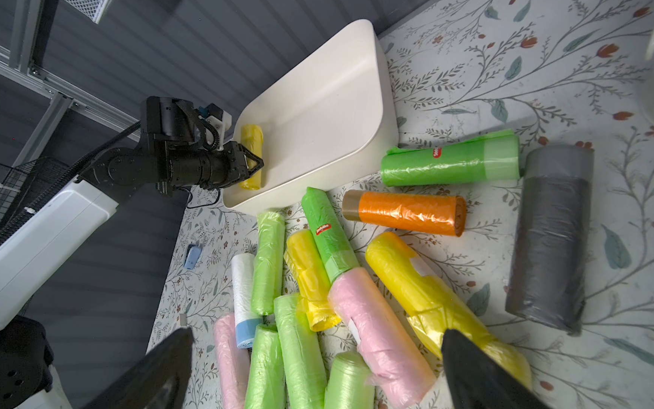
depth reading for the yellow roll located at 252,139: 535 millimeters
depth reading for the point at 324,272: 351 millimeters
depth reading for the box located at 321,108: 528 millimeters
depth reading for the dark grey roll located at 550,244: 215 millimeters
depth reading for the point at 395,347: 255 millimeters
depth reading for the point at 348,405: 263 millimeters
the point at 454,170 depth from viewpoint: 286 millimeters
